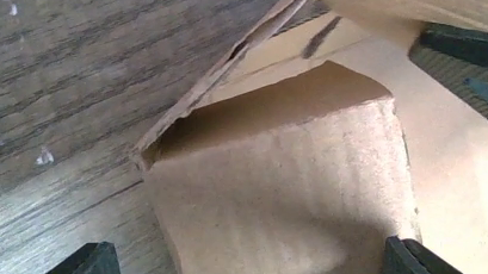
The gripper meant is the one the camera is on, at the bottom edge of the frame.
gap between jaw tips and the box at (313, 148)? (in meters) Leave out the unit. 0.029
